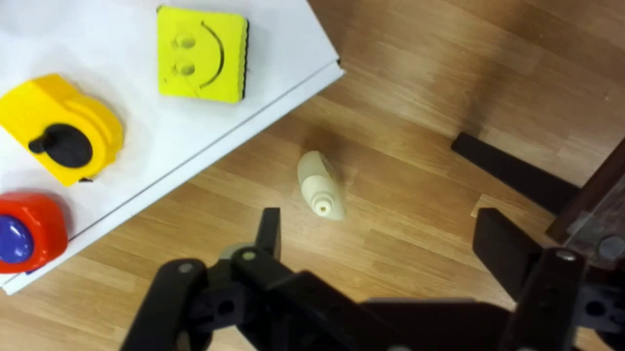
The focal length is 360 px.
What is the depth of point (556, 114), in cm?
34.3
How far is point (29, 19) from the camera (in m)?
0.225
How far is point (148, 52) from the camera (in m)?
0.228
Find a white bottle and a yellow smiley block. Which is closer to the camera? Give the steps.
White bottle: pixel (320, 186), depth ≈ 29.6 cm
Yellow smiley block: pixel (202, 37), depth ≈ 20.8 cm
Depths: 20.8 < 29.6
Answer: yellow smiley block
